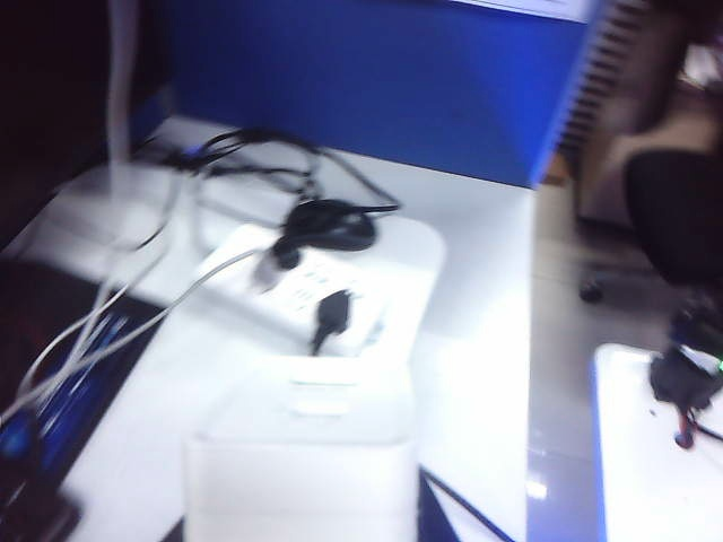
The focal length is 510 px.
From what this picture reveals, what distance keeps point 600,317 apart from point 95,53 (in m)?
1.574

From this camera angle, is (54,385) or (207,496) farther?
(54,385)

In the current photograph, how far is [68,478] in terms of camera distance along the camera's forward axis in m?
0.403

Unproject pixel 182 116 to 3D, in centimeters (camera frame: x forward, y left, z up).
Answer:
(85.2, 31.2, 25.7)

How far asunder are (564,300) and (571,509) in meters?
0.670

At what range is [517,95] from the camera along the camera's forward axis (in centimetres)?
69.3

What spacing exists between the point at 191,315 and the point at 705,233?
4.060 ft

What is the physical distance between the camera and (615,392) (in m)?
0.537

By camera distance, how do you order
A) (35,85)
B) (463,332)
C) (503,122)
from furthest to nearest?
(503,122), (463,332), (35,85)

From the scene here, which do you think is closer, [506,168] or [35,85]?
[35,85]

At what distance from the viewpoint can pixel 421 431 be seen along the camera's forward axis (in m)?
0.508

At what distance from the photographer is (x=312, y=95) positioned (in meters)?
0.768

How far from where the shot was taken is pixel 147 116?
79.0 cm

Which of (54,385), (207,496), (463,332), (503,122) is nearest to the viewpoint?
(207,496)

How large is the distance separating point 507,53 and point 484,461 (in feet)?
1.620

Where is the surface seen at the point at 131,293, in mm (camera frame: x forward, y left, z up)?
(523, 243, -21)

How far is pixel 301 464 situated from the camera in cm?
6.6

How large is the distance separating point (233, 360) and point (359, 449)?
441mm

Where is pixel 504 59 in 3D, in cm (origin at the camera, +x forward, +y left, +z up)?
(66.5, -17.2, 27.5)

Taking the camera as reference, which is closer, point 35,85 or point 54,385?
point 35,85

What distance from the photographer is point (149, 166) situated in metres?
0.670

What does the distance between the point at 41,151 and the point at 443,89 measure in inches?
19.70

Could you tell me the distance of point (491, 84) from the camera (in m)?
0.690
